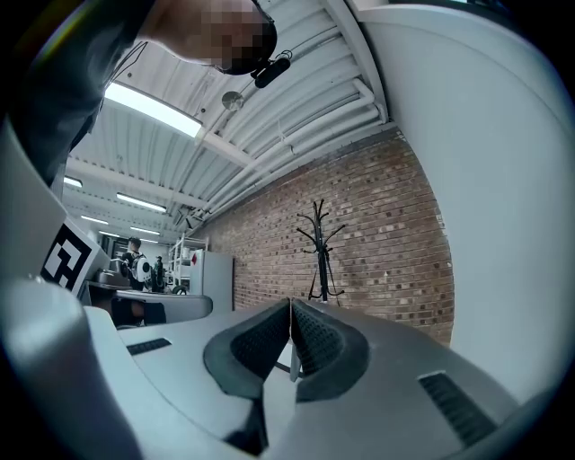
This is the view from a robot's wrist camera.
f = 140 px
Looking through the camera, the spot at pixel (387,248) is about 0.94 m away.
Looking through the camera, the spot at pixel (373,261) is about 0.98 m away.
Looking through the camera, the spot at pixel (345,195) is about 1.25 m away.
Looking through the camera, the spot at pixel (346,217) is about 1.20 m away.
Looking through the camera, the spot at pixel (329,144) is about 1.32 m away.
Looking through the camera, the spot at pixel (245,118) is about 1.31 m away.
